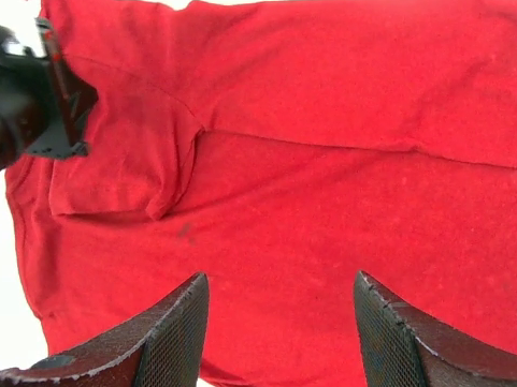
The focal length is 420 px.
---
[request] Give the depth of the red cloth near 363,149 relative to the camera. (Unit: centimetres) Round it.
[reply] 33 cm or so.
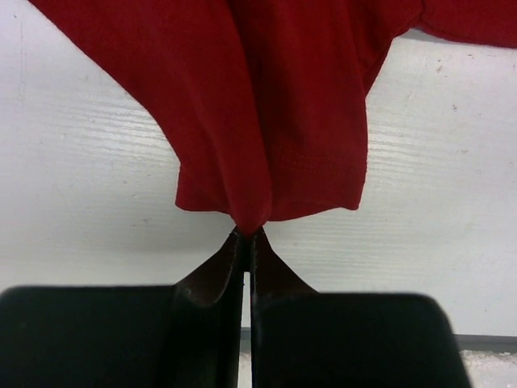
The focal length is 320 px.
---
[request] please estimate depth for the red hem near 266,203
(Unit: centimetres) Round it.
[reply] Around 14 cm.
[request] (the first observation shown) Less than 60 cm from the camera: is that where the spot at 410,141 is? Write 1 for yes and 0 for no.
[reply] 1
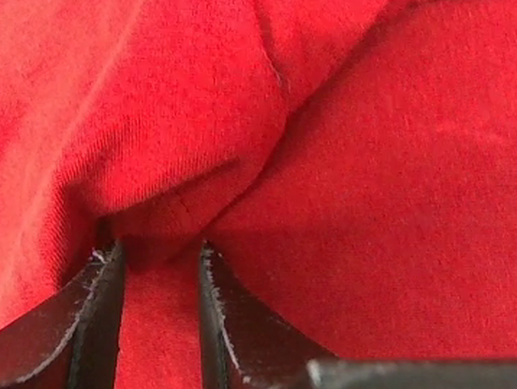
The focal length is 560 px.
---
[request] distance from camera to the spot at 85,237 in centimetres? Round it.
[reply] 14 cm from the camera.
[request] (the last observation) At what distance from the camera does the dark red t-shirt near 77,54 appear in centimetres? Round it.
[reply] It's 15 cm away.
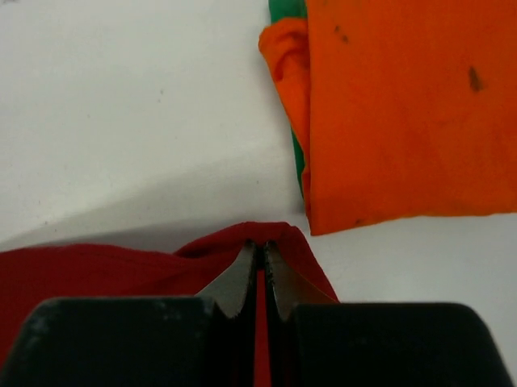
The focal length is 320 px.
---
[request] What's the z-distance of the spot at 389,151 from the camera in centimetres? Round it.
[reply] The spot at 389,151 sits about 25 cm away.
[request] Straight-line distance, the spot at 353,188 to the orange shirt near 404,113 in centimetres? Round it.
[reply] Roughly 7 cm.
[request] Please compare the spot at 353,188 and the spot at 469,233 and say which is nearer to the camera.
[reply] The spot at 353,188 is closer to the camera.
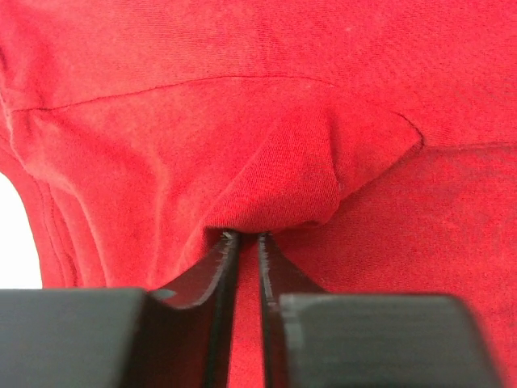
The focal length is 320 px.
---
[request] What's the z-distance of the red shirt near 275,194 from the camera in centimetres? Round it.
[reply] I'd say 13 cm.
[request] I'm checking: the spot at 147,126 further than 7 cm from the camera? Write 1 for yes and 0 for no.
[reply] 1
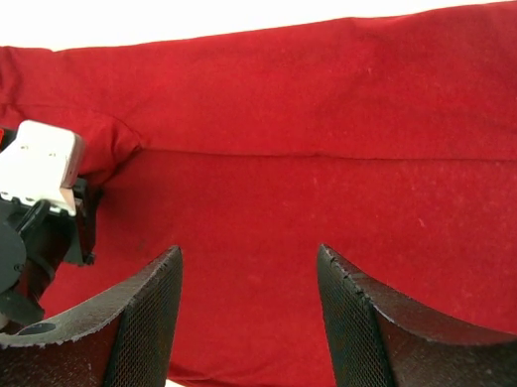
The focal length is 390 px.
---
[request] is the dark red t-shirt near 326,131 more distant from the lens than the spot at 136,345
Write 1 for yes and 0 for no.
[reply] 1
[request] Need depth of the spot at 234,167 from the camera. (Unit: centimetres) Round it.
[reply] Looks like 38 cm.
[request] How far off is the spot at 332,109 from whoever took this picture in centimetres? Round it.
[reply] Somewhere near 34 cm.
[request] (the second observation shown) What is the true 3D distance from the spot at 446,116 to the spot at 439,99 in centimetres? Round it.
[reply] Just about 1 cm.
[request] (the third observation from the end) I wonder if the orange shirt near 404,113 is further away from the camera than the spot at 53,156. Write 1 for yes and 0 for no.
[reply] 0
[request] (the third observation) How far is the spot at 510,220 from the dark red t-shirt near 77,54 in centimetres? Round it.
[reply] ~11 cm
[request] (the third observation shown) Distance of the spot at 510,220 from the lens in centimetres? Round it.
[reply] The camera is 13 cm from the spot at 510,220.
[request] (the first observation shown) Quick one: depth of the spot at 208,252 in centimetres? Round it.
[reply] The spot at 208,252 sits about 40 cm away.
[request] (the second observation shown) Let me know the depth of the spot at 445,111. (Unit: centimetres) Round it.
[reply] About 15 cm from the camera.
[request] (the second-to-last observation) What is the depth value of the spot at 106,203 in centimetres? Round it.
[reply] Maybe 17 cm.
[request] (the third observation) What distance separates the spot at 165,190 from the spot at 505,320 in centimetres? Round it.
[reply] About 8 cm apart.
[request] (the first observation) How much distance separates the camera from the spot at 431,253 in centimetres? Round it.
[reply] Close to 31 cm.
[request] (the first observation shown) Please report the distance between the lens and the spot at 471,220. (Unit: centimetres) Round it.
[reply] Somewhere near 30 cm.
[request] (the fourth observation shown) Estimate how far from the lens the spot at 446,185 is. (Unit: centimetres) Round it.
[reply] About 25 cm.
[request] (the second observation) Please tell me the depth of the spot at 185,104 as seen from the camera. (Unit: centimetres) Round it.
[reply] Its depth is about 13 cm.
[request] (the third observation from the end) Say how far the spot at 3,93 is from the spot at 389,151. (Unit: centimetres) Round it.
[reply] Just about 34 cm.
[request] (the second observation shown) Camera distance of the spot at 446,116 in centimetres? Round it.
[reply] Approximately 15 cm.
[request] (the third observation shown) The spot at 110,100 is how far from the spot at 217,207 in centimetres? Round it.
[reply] Around 4 cm.
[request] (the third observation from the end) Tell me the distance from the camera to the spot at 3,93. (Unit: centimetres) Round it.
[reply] 29 cm from the camera.
